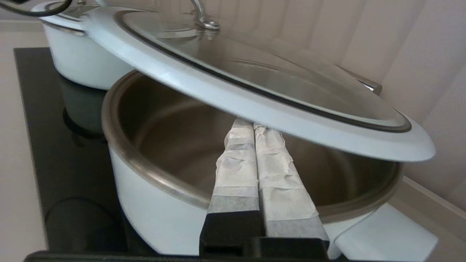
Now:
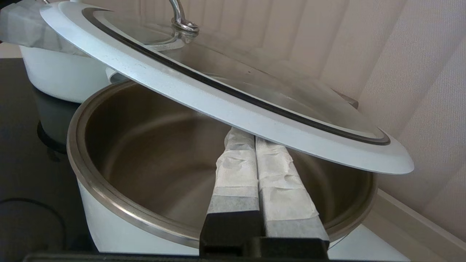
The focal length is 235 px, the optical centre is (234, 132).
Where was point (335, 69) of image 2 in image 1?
[357, 53]
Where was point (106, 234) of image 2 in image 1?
[141, 207]
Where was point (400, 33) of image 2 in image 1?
[429, 13]
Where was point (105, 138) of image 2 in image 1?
[133, 120]
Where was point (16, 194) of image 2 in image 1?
[52, 173]
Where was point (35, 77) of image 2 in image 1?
[61, 65]
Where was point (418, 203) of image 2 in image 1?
[443, 189]
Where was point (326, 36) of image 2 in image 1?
[349, 19]
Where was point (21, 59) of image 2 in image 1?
[47, 48]
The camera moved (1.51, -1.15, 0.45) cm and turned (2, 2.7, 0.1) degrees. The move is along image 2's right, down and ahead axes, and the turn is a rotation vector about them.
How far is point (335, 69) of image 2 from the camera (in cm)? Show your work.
Same point in image 1: (357, 53)
Lens distortion: small
With the camera's turn undone = (357, 53) rotated by (-2, -2.7, -0.1) degrees = (342, 64)
Parallax in x = 342 - 335 = 7 px, too small to triangulate
Depth by eye ≈ 40.7 cm
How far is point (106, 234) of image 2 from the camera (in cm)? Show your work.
Same point in image 1: (141, 207)
Lens distortion: small
With the camera's turn undone = (141, 207) rotated by (-2, -2.7, -0.1) degrees = (127, 218)
Parallax in x = 127 - 106 = 21 px
Pixels from centre = 127 - 234 = -107 px
Depth = (focal length × move right - pixels from centre × move ahead) / parallax = (235 × 1.51 - (-107) × 0.45) / 21 = (354.85 - (-48.15)) / 21 = 403 / 21 = 19.2 cm
